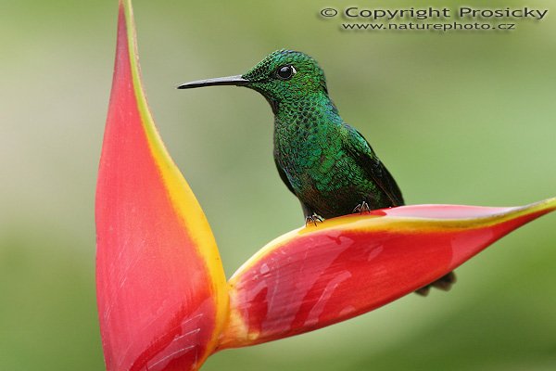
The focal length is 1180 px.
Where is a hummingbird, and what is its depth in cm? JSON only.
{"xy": [317, 144], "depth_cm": 36.3}
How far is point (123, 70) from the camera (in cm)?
30.9
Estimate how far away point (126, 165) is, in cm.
31.9
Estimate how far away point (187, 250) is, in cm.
32.0
